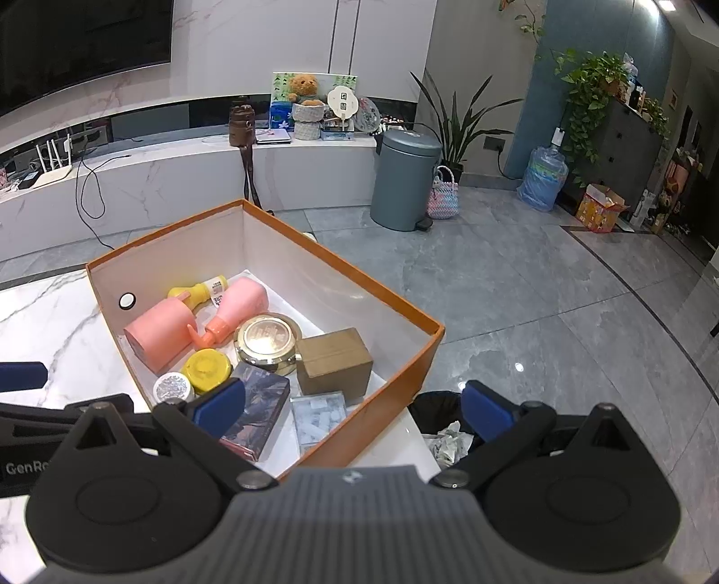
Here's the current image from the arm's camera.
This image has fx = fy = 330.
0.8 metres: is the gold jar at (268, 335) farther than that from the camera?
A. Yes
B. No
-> B
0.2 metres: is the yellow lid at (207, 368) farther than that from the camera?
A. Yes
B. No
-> A
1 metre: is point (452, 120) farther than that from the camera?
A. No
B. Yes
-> B
